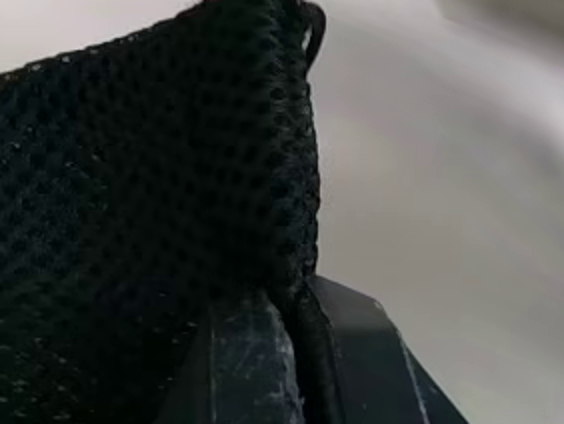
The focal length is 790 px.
> Estimate depth: the surface at (285,399). Give it in inches. Tell me briefly.
Around 2.7 inches.
> Kindly provide the distance between the surface at (223,205) and the surface at (285,399). Give it in inches. Tell me briefly.
My estimate is 1.2 inches.
> Measure the surface at (197,195) to the surface at (369,417), straight line. Give it in inches. Tell me briefly.
Roughly 1.6 inches.
> Which is more close to camera, the surface at (265,371) or the surface at (197,195)? Tell me briefly.
The closer one is the surface at (265,371).
